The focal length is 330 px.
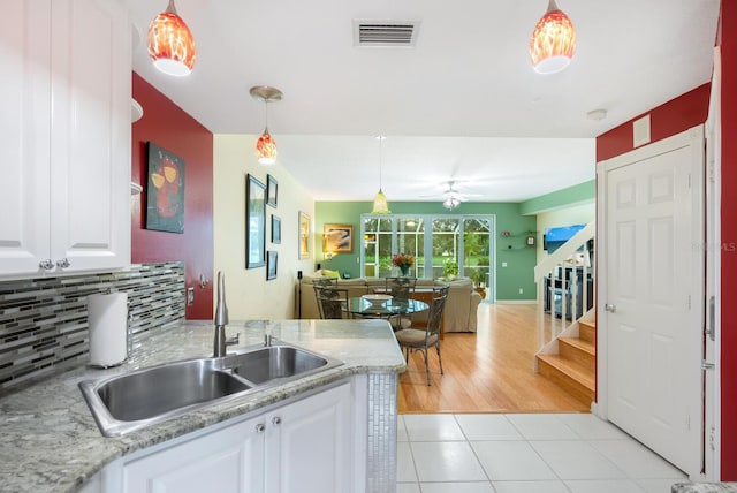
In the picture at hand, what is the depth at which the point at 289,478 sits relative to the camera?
1.21 m

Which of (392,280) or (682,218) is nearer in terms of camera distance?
(682,218)

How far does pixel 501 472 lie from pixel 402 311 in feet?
5.10

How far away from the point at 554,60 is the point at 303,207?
6.31 meters

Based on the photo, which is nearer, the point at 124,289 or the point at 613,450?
the point at 124,289

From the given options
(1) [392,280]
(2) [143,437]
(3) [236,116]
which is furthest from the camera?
(1) [392,280]

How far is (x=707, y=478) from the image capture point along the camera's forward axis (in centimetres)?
187

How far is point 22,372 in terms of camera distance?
1.21 metres

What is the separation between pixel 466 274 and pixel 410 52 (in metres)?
7.61

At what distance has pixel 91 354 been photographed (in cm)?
137

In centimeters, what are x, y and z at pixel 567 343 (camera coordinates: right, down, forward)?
(212, 104, 351)

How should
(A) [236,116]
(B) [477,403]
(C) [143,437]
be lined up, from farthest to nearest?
(B) [477,403]
(A) [236,116]
(C) [143,437]

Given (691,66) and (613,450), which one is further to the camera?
(613,450)

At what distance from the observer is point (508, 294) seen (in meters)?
8.50

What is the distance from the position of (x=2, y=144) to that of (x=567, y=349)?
430 cm

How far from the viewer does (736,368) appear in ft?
4.23

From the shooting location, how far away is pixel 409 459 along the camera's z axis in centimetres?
216

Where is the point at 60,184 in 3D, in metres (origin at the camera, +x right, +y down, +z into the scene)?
(-0.93, -0.19, 0.99)

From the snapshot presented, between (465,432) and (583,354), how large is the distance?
64.9 inches

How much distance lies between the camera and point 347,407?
1.41m

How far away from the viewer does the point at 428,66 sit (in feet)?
5.66

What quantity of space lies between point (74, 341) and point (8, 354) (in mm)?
254

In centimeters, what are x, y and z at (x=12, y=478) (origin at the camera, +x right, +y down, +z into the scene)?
(-78, 51, 72)
